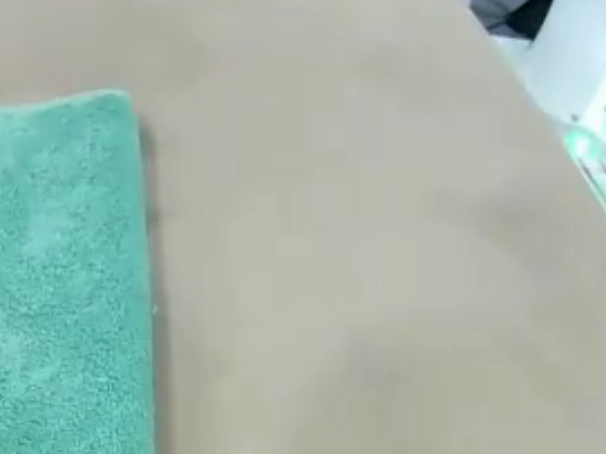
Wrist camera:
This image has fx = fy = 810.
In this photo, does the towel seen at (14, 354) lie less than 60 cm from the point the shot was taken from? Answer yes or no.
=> yes
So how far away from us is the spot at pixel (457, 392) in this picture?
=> about 41.1 cm
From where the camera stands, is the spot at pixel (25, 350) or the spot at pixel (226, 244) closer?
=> the spot at pixel (25, 350)
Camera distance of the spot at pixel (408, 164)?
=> about 54.9 cm
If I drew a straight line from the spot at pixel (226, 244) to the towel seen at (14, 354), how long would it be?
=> about 13.9 cm
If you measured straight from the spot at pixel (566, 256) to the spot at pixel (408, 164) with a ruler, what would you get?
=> about 12.2 cm
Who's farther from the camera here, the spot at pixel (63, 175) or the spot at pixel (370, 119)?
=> the spot at pixel (370, 119)
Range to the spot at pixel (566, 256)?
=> about 51.2 cm
